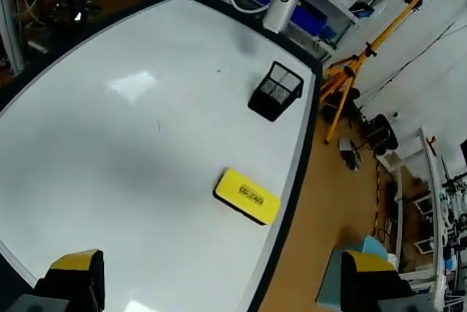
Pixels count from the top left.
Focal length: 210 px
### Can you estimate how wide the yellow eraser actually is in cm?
About 5.4 cm across.

